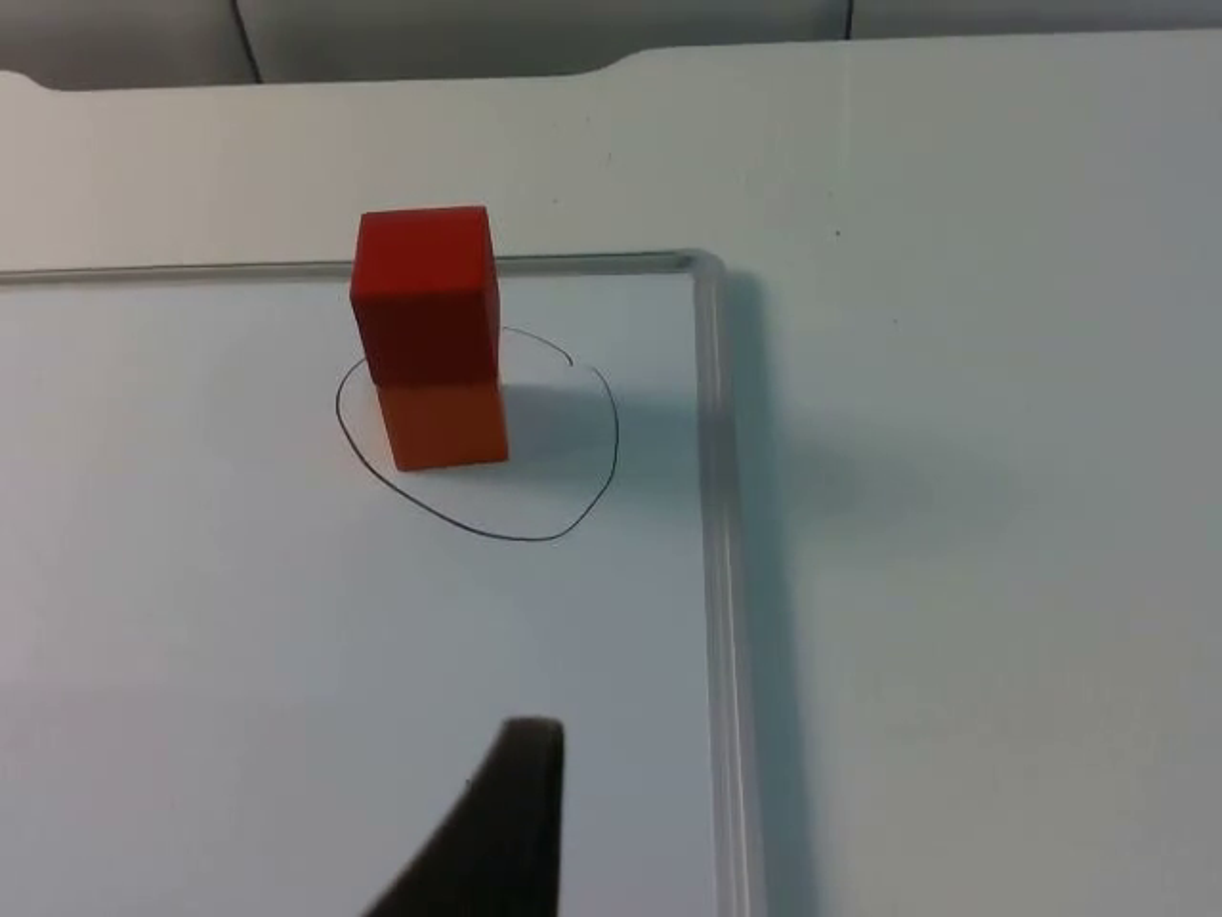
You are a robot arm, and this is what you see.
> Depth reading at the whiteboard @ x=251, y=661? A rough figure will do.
About 17in from the camera.
